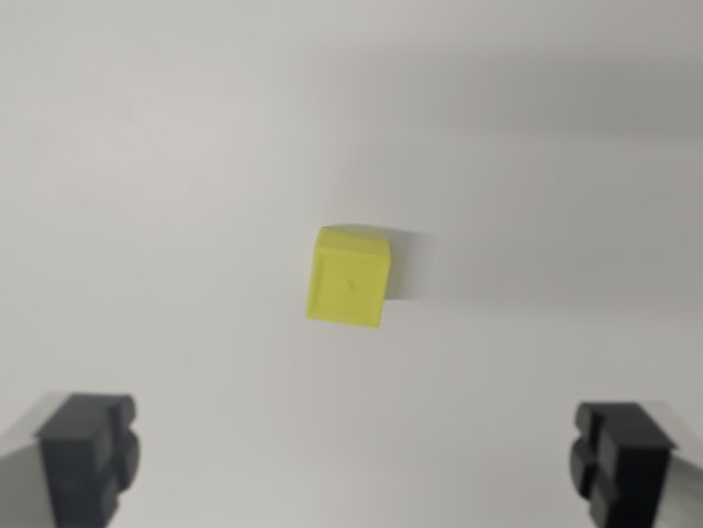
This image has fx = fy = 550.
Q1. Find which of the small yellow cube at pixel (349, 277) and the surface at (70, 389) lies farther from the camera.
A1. The surface at (70, 389)

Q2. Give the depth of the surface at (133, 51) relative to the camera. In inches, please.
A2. About 15.6 in

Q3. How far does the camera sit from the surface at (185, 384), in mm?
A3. About 474 mm

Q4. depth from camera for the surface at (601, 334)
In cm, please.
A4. About 45.4 cm

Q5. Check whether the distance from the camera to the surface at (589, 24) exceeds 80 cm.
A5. No

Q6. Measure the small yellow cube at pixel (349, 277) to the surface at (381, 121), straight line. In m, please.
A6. About 0.118 m

